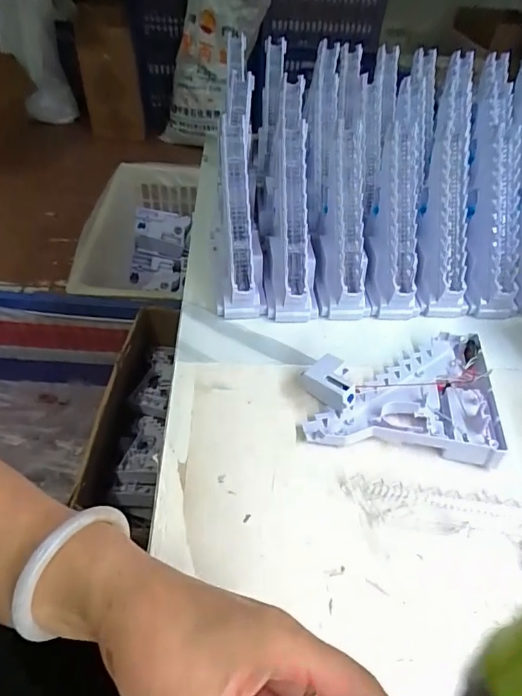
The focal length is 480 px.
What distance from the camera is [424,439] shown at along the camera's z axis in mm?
393

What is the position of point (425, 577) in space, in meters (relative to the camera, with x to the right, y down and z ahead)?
(0.114, 0.160, 0.336)

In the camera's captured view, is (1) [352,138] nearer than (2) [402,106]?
Yes

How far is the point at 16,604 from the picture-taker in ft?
0.770

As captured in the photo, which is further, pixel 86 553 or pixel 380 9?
pixel 380 9

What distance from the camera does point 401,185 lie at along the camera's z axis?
1.630ft

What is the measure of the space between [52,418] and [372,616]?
1031mm

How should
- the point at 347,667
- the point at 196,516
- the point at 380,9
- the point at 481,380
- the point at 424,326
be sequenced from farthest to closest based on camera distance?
the point at 380,9, the point at 424,326, the point at 481,380, the point at 196,516, the point at 347,667

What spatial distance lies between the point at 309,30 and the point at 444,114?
1.599 meters

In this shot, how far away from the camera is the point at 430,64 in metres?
0.677

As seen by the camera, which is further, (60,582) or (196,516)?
(196,516)

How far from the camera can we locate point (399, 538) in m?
0.350

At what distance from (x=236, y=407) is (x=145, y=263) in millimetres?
1030

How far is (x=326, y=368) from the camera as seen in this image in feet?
1.405

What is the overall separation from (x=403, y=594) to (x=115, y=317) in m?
0.809

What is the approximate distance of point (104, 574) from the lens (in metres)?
0.226

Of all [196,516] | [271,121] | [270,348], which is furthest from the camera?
[271,121]

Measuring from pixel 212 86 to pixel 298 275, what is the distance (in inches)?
66.34

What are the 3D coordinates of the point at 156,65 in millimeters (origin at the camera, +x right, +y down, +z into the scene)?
(-428, -1154, 1971)

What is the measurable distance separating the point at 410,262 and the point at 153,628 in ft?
1.352

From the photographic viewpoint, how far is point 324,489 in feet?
1.245

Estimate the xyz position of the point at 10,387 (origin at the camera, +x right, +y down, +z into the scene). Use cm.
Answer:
(-59.7, 9.5, 114.8)

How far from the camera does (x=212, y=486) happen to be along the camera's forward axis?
373 millimetres
